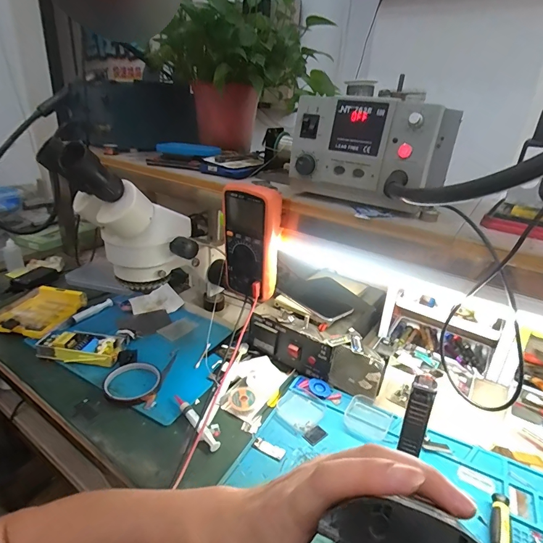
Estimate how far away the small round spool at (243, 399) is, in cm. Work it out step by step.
Edge pixels: (228, 399), (255, 399)
Actual size ≈ 4.3 cm
Apparent size = 255 - 228 = 27 px
Focal length ≈ 360 px
Distance = focal length × actual size / apparent size = 360 × 4.3 / 27 = 57.3 cm
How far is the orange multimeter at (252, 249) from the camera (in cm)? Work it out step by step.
Edge pixels: (254, 184), (245, 296)
Actual size ≈ 17.9 cm
Apparent size = √((254 - 245)² + (296 - 184)²) = 112 px
Distance = focal length × actual size / apparent size = 360 × 17.9 / 112 = 57.5 cm
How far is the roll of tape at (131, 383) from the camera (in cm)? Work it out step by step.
Edge pixels: (103, 392), (160, 373)
Actual size ≈ 9.6 cm
Apparent size = √((160 - 103)² + (392 - 373)²) = 60 px
Distance = focal length × actual size / apparent size = 360 × 9.6 / 60 = 57.6 cm
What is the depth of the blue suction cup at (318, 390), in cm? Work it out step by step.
Edge pixels: (309, 380), (329, 395)
Actual size ≈ 4.2 cm
Apparent size = √((329 - 309)² + (395 - 380)²) = 25 px
Distance = focal length × actual size / apparent size = 360 × 4.2 / 25 = 60.5 cm
